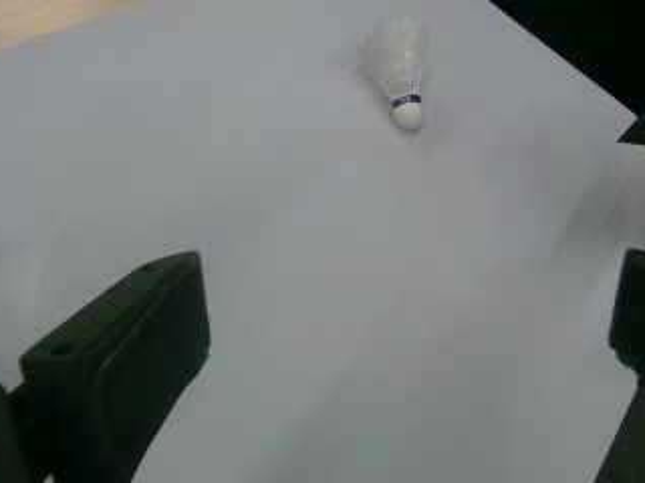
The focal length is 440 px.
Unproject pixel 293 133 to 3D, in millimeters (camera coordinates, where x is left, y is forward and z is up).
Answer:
(22, 347, 85)

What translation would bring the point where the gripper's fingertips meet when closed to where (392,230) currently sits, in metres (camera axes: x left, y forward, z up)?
(-0.032, 0.214, 0.016)

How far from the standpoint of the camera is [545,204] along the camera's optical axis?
0.365 metres

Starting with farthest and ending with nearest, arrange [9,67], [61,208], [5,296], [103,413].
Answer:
[9,67] > [61,208] > [5,296] > [103,413]

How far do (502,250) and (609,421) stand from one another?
0.471 ft

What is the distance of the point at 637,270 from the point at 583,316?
297 mm

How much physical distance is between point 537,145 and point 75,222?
378 mm

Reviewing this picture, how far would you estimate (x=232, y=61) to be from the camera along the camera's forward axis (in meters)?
0.367

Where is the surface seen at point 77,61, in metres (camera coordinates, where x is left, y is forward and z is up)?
(0.178, 0.338, 0.132)

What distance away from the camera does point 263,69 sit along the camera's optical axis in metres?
0.369

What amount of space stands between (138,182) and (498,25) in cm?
40.4

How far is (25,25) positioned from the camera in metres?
0.345

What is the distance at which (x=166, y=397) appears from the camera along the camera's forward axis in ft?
0.265

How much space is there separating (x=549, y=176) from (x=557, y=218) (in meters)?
0.044

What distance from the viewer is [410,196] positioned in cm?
34.2

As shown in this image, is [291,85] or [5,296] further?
[291,85]

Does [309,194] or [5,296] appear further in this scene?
[309,194]

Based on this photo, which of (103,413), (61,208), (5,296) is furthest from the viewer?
(61,208)

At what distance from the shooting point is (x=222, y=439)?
0.248 meters

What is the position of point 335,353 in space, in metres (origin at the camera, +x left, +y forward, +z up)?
(-0.009, 0.280, -0.071)

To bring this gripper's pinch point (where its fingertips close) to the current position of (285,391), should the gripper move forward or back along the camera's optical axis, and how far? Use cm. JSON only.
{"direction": "forward", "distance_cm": 15.2}

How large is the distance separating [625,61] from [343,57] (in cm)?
35.2

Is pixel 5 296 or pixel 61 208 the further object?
pixel 61 208

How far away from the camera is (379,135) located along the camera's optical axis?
0.363 m

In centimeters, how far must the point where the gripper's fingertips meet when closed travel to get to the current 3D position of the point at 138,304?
6.4

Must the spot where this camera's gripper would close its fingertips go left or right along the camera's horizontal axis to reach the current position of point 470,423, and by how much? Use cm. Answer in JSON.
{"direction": "right", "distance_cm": 7.5}

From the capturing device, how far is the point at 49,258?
0.274 metres
